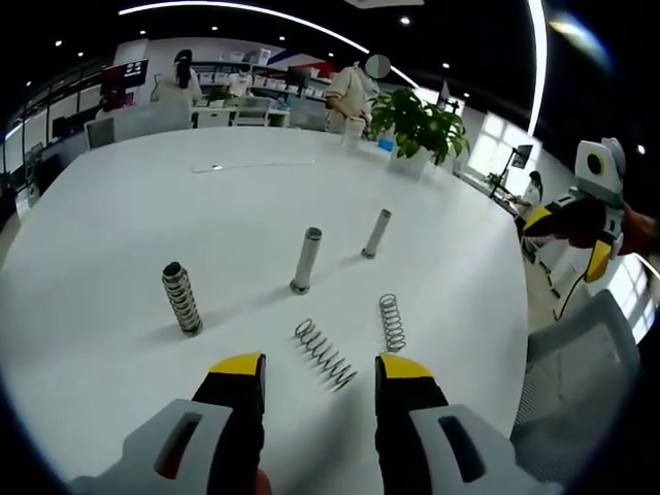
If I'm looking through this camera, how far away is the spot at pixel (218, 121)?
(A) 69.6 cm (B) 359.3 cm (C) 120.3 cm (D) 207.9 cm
(D) 207.9 cm
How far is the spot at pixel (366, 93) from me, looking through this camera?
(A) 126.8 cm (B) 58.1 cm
(A) 126.8 cm
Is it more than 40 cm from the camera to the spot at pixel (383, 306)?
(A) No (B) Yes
(A) No
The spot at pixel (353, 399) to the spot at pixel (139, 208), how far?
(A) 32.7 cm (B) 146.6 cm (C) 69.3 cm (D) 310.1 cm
(A) 32.7 cm
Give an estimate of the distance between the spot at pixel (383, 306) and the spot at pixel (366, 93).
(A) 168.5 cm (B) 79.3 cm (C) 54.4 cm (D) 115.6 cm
(A) 168.5 cm
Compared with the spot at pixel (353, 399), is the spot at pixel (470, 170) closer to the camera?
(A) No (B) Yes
(A) No
